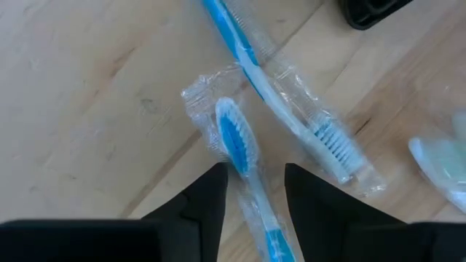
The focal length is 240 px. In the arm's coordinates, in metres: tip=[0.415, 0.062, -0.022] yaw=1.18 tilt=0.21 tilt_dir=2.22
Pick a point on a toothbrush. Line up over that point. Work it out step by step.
Toothbrush: at (235, 131)
Spot straight below the gripper: (255, 172)
Gap right in the picture ~ -0.011 m
Gap up in the picture ~ 0.021 m
Picture right, in the arm's axes = (cos(yaw), sin(yaw)) = (cos(1.18), sin(1.18)) = (0.381, 0.925)
Picture up, in the arm's axes = (-sin(yaw), cos(yaw)) = (-0.925, 0.381)
Move = gap right * picture right + gap up * picture up = -0.011 * (0.381, 0.925) + 0.021 * (-0.925, 0.381) = (-0.024, -0.002) m
Goal = tip + move = (0.415, 0.062) + (-0.024, -0.002) = (0.391, 0.060) m
Distance to move = sqrt((-0.024)**2 + (-0.002)**2) = 0.024 m
Lined up to begin with (within 0.02 m)? 0.024 >= 0.02, so no
